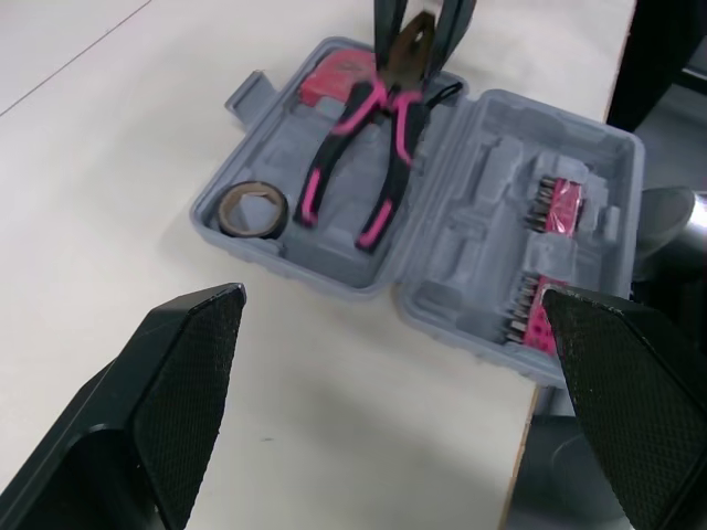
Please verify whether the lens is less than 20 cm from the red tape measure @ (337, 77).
No.

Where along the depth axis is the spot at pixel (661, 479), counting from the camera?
Approximately 6.3 cm.

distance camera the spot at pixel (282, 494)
About 19.7 cm from the camera.

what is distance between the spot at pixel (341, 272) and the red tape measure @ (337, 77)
About 15.8 cm, straight-line.

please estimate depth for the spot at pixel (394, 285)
The spot at pixel (394, 285) sits about 25.3 cm away.

